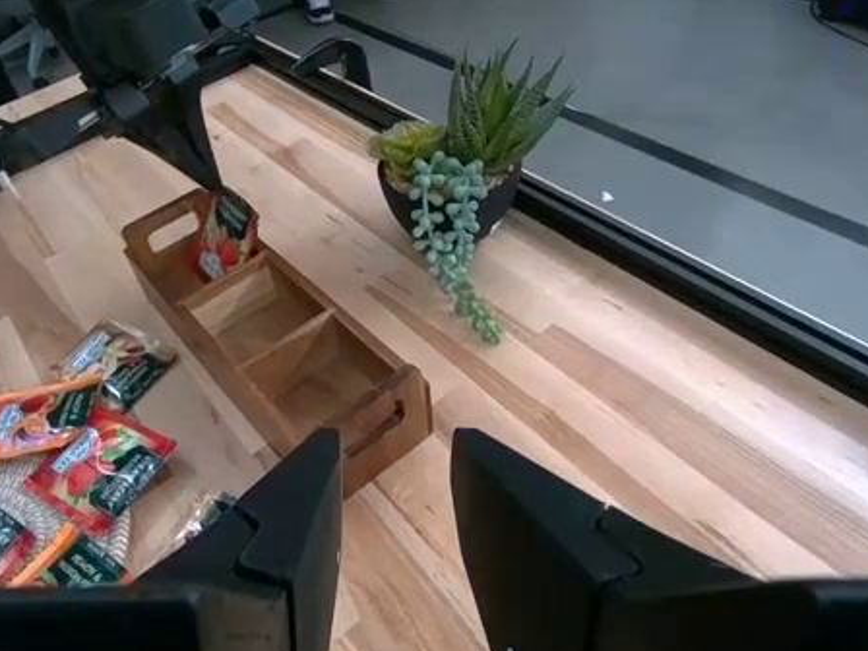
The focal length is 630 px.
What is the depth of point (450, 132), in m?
0.408
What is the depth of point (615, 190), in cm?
182.6
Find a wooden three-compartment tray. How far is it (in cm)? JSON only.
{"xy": [299, 363], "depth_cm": 38.3}
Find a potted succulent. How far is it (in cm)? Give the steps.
Position in the image: (448, 165)
Edges: (370, 154), (512, 196)
Size in the image = sqrt((512 - 370)^2 + (196 - 154)^2) = 148 px
True size: about 10.3 cm
Distance = focal length * true size / size in the image = 630 * 10.3 / 148 = 43.8 cm
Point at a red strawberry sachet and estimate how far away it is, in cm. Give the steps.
Position in the image: (95, 475)
Edges: (61, 511), (142, 425)
Size in the image = sqrt((142 - 61)^2 + (511 - 425)^2) = 118 px
True size: about 6.5 cm
Distance = focal length * true size / size in the image = 630 * 6.5 / 118 = 34.7 cm
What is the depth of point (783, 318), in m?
0.365
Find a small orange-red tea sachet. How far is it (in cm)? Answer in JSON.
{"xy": [39, 417], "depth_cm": 40.0}
